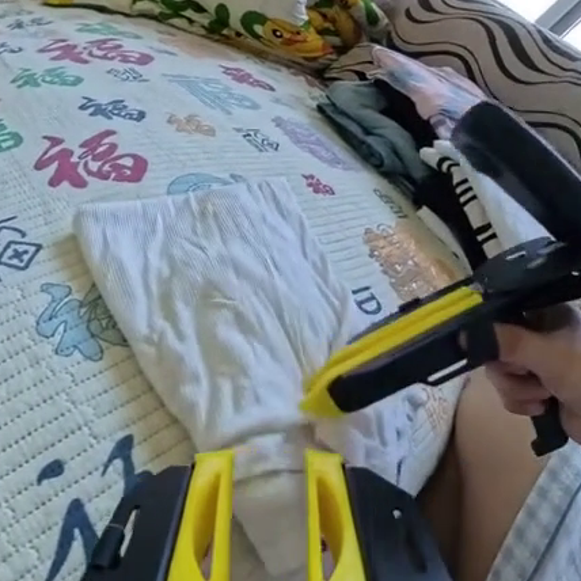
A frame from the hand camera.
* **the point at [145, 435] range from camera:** 0.26 m.
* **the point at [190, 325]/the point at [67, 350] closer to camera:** The point at [67, 350].
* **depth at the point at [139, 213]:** 0.41 m.
